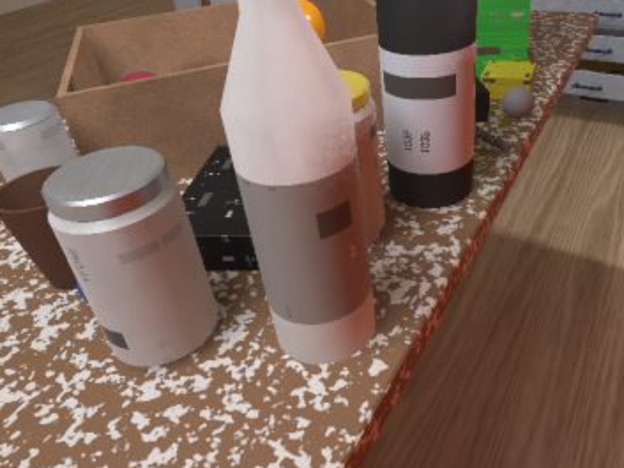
The depth at the bottle at pixel (292, 138) is 11.7 in.
The range from the camera to the jar at pixel (133, 253) is 14.3 in.
The picture puts the box at pixel (508, 76) at a depth of 27.7 in.
